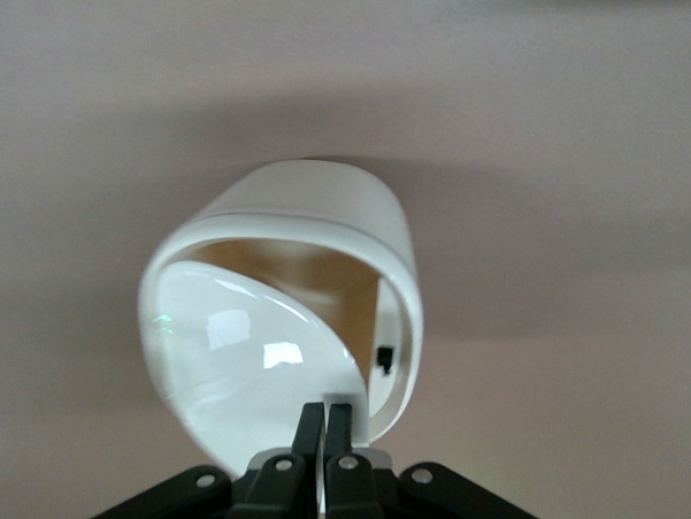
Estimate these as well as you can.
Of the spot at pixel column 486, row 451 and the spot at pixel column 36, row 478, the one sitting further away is the spot at pixel column 36, row 478.
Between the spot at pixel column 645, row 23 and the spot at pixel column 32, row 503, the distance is 72 cm.
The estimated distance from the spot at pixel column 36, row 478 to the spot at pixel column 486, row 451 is 48 cm.
